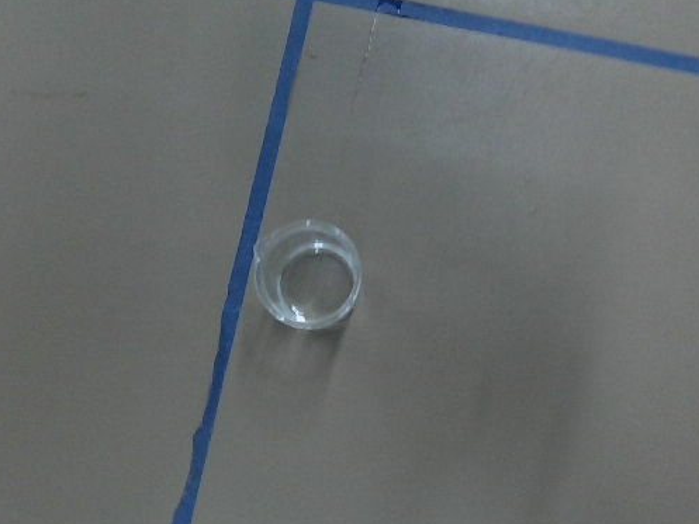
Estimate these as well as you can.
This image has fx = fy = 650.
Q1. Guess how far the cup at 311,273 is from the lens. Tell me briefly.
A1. Maybe 0.360 m.

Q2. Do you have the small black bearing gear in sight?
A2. No.

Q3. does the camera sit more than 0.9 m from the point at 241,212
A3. No.

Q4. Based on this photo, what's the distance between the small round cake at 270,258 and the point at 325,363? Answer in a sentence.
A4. There isn't a small round cake in this view.

